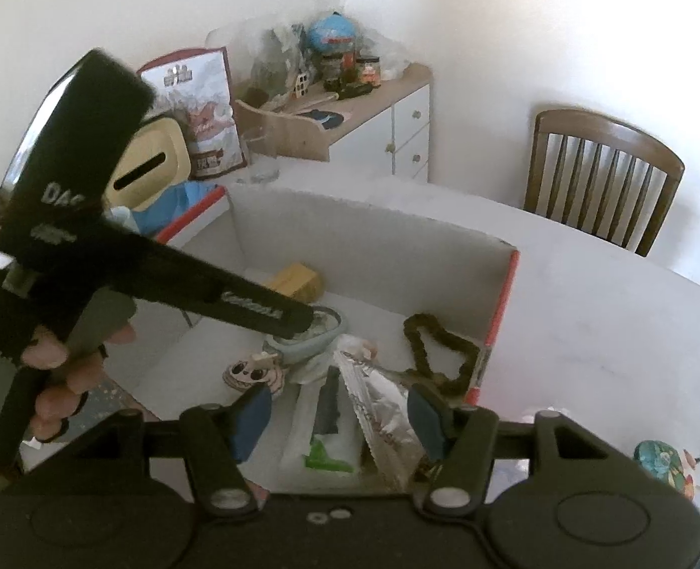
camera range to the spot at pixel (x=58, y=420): 13 centimeters
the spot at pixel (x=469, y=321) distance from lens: 30 centimeters
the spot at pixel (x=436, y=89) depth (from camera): 100 centimeters
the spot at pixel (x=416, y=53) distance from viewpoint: 95 centimeters
